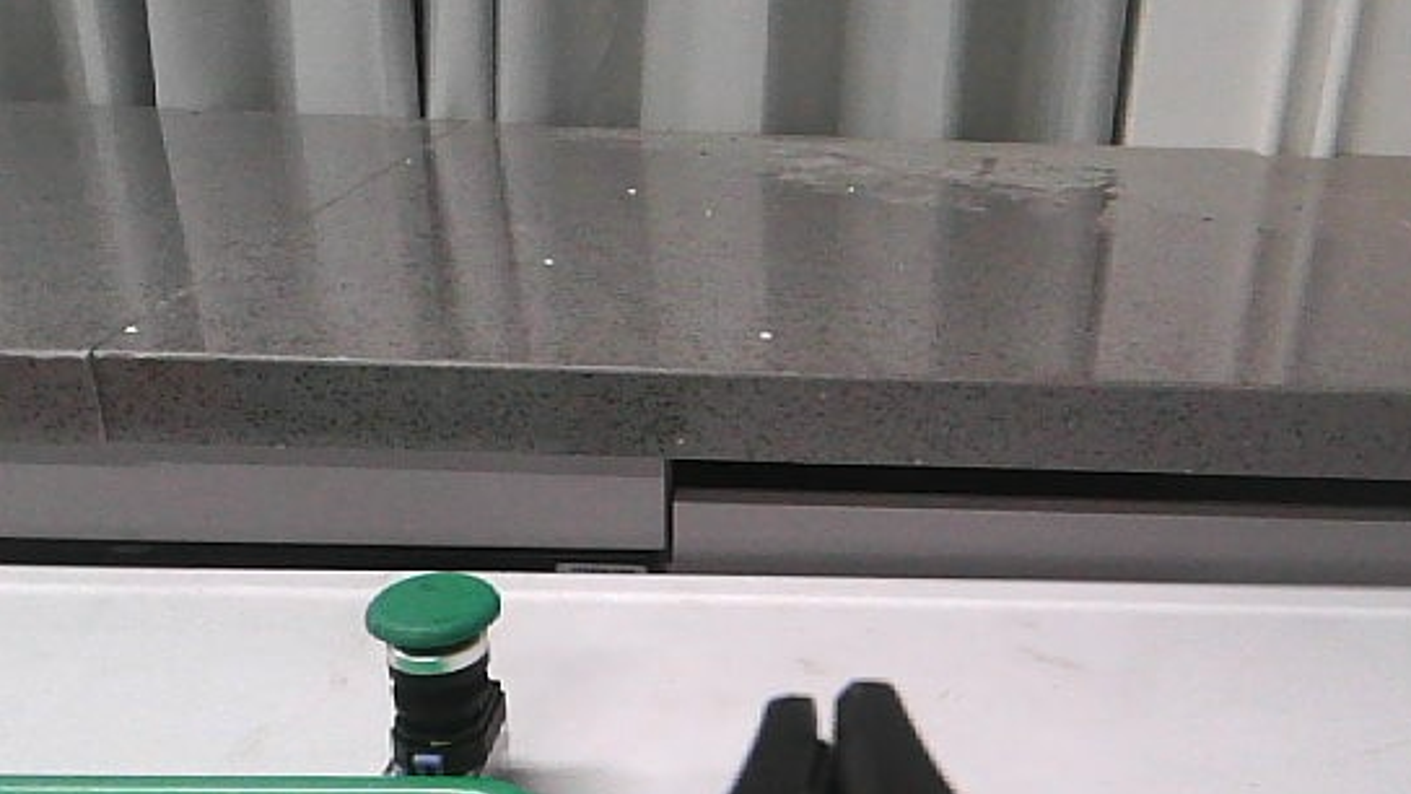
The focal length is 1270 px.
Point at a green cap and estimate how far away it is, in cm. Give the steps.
Position in the image: (429, 611)
Opposite edges: (367, 612), (499, 612)
Apparent size = 499 - 367 = 132 px
Physical size ~ 3.8 cm
Distance from the camera = focal length * physical size / apparent size = 1270 * 3.8 / 132 = 36.6 cm
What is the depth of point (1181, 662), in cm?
51.8
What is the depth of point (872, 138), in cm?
113.0
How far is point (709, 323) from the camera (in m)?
0.59
